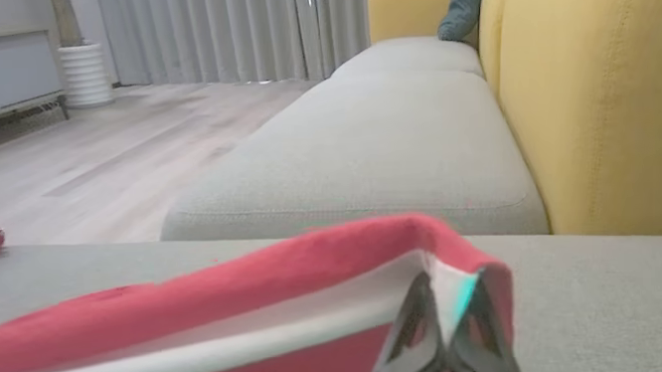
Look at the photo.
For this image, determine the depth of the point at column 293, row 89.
369.8 centimeters.
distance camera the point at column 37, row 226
170.3 centimeters.
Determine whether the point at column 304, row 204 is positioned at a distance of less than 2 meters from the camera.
Yes.
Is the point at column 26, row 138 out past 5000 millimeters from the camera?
No.
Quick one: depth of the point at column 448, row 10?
246.2 centimeters.
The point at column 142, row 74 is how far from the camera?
427.8 centimeters.
